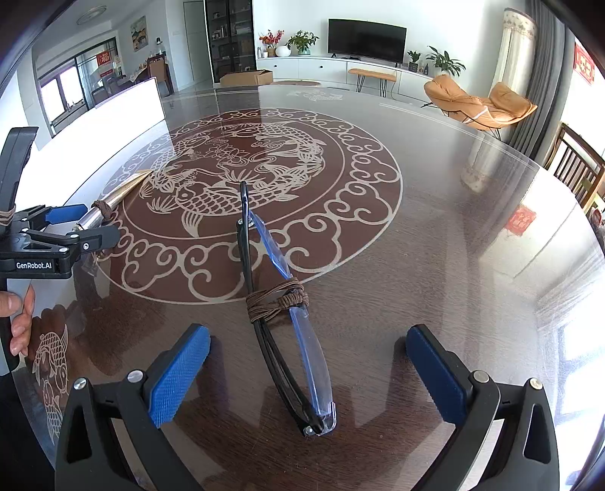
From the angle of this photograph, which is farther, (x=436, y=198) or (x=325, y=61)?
(x=325, y=61)

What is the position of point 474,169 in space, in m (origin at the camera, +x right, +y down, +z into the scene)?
(0.209, -0.104, 0.216)

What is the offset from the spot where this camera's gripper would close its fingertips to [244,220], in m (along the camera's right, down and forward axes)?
(-0.038, -0.059, 0.019)

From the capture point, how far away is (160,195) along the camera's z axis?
0.607 ft

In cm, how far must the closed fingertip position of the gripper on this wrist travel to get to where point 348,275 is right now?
3.5

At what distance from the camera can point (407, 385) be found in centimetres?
9.2

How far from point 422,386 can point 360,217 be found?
11.5 cm

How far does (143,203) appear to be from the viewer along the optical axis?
180 mm

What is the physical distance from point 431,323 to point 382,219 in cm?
8.0

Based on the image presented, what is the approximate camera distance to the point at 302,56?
1.903m

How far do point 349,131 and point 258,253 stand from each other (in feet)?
0.683

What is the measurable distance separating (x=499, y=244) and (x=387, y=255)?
0.371ft

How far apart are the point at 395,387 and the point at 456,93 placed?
175.8cm

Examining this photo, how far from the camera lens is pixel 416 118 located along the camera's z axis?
1.016 feet

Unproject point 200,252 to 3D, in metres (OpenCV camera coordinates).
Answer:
(-0.065, -0.002, 0.142)

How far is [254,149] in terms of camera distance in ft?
0.746

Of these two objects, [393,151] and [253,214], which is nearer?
[253,214]

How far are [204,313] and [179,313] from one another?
0.016 meters

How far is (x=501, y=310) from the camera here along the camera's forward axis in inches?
4.35

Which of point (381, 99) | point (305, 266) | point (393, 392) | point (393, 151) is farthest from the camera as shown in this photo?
point (381, 99)

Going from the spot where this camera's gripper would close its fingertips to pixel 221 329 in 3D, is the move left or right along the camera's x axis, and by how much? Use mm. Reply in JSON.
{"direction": "left", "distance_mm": 42}

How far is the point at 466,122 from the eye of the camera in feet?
3.388

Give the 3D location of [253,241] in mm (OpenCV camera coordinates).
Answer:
(-30, -8, 145)

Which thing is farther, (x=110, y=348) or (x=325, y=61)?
(x=325, y=61)

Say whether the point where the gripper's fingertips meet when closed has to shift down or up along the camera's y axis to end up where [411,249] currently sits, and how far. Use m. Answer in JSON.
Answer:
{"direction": "up", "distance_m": 0.040}

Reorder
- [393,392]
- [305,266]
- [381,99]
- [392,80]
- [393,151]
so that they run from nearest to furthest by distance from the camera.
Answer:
[393,392] → [305,266] → [393,151] → [381,99] → [392,80]

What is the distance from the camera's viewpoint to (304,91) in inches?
15.59
